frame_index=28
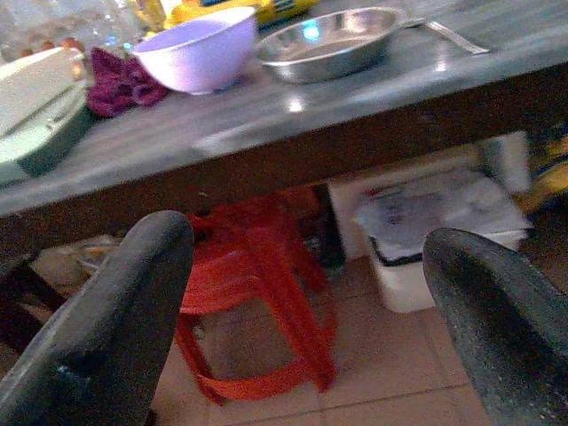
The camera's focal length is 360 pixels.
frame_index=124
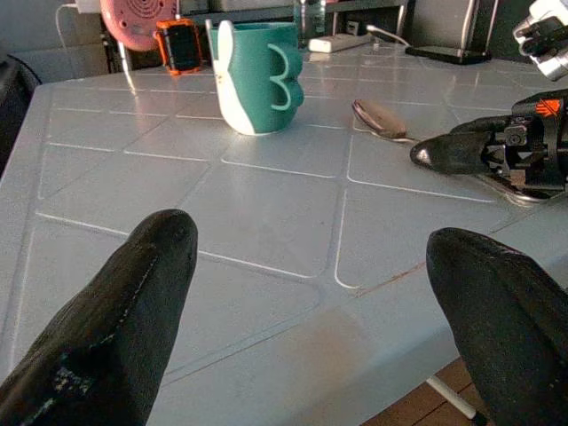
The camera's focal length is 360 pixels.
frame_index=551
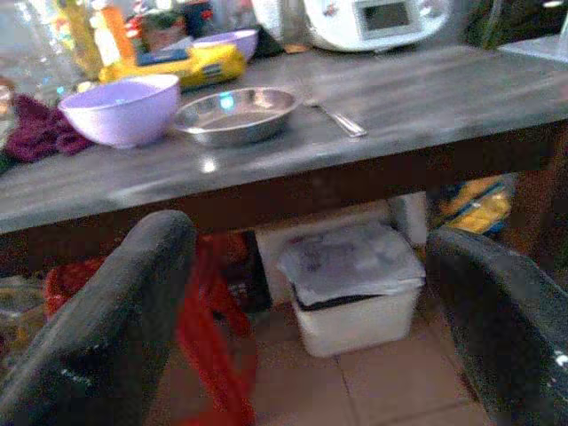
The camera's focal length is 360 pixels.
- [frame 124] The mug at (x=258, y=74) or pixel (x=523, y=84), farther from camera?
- pixel (x=523, y=84)
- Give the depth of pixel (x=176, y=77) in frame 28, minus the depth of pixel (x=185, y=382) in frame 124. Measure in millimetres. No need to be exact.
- 249 millimeters
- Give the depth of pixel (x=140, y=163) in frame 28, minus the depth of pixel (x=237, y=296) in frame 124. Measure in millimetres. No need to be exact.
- 180 millimeters
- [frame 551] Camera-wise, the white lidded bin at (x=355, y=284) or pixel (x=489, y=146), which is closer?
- pixel (x=489, y=146)
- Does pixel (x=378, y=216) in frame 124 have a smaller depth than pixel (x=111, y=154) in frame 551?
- yes
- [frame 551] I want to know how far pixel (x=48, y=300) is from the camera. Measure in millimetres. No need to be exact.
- 587 millimeters
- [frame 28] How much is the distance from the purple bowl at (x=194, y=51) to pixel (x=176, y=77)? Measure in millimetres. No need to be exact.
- 36 millimeters
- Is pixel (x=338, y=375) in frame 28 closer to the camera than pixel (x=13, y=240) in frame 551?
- no
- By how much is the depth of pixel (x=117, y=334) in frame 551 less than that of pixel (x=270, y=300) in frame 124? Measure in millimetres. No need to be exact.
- 109 millimeters
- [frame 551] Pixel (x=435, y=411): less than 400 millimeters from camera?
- no
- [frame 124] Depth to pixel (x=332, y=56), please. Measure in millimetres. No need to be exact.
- 716 millimeters
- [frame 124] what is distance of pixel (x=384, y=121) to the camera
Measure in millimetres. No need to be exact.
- 332 millimeters
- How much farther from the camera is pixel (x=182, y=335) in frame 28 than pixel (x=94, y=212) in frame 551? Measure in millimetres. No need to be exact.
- 441 millimeters
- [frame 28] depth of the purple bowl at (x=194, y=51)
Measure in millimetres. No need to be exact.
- 364 millimeters
